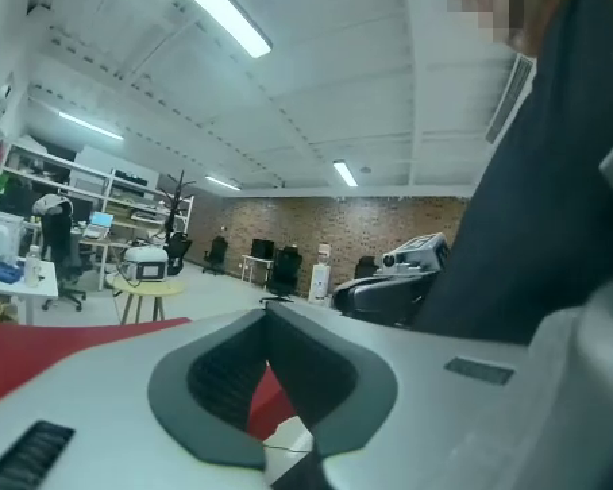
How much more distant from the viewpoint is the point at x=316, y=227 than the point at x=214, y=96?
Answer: 285 cm.
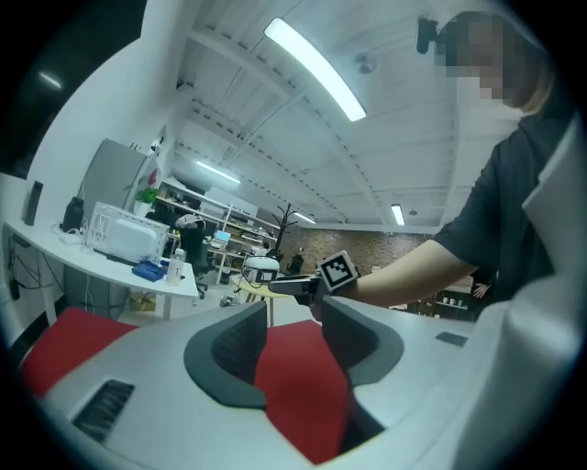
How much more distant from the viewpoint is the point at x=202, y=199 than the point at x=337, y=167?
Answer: 70 cm.
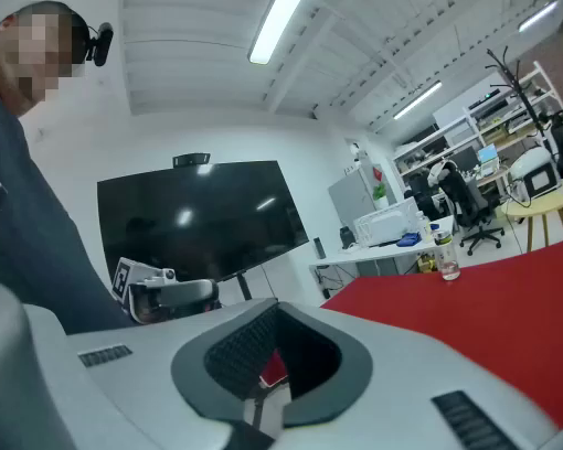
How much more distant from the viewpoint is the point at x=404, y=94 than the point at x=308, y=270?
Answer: 80 cm.
